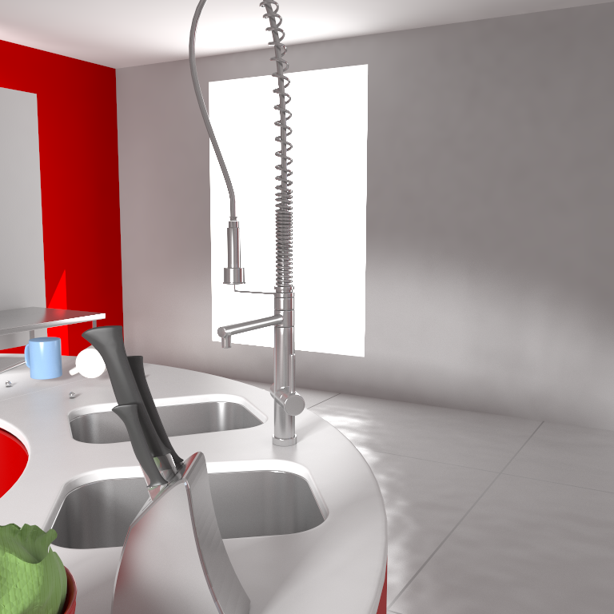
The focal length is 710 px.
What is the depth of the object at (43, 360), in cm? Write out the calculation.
Opposite edges: (42, 337), (42, 379)
Physical size ≈ 11.3 cm
Apparent size = 379 − 337 = 42 px
Depth = focal length × physical size ÷ apparent size = 710 × 11.3 ÷ 42 = 191.0 cm
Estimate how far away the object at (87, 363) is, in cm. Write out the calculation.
Opposite edges: (69, 370), (105, 370)
Physical size ≈ 9.6 cm
Apparent size = 105 − 69 = 36 px
Depth = focal length × physical size ÷ apparent size = 710 × 9.6 ÷ 36 = 189.3 cm
